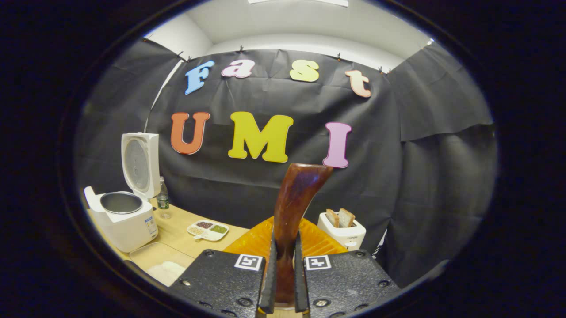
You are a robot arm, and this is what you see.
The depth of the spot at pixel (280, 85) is 31.6 in.
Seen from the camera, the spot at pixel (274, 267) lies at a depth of 2.4 in.
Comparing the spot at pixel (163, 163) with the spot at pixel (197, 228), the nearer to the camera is the spot at pixel (197, 228).
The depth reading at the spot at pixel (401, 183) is 26.7 in.
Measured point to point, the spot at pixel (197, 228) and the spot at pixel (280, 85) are 39.6 in apart.
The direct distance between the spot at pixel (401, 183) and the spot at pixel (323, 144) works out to 23.8 in.
